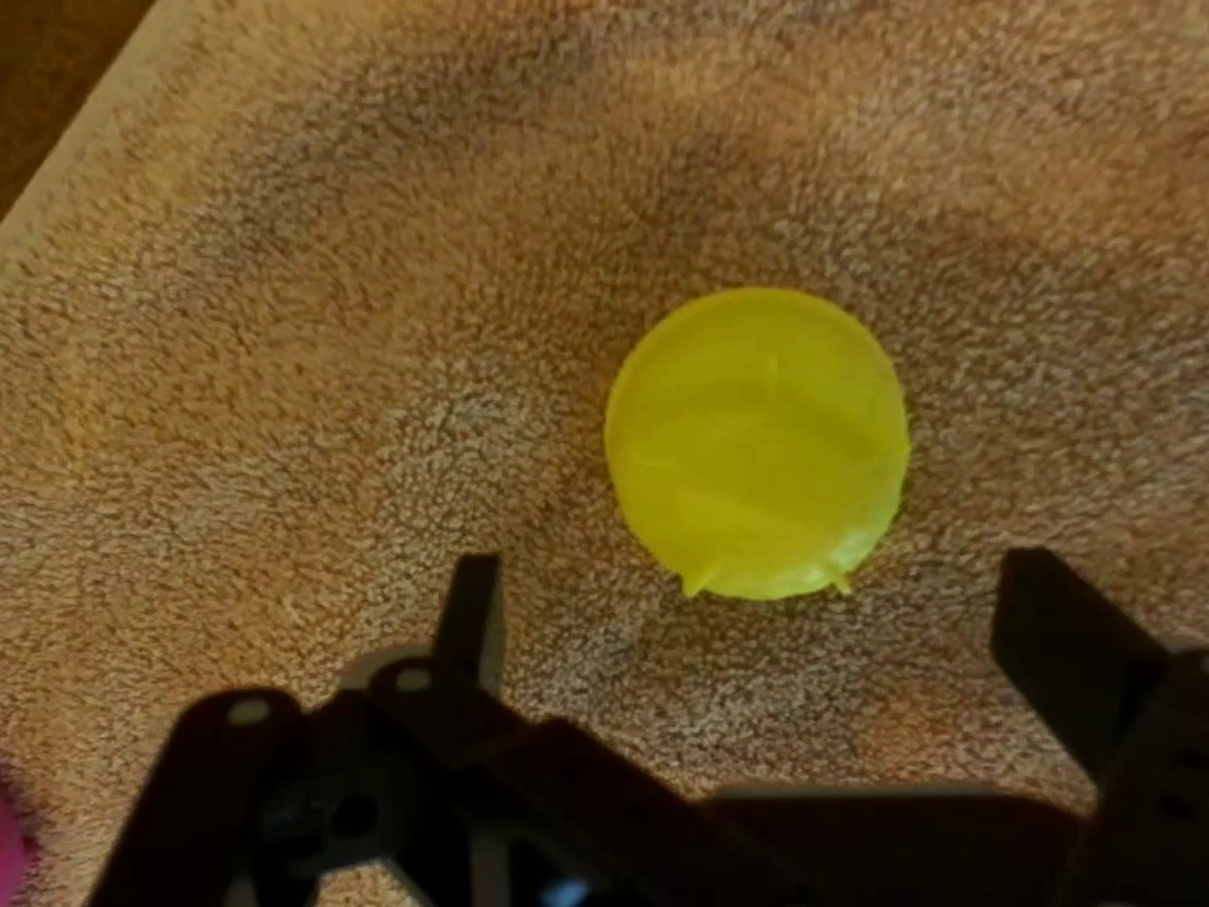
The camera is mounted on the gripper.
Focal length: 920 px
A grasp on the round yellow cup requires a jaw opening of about 5.9 cm.
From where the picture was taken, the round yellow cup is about 17.1 cm away.
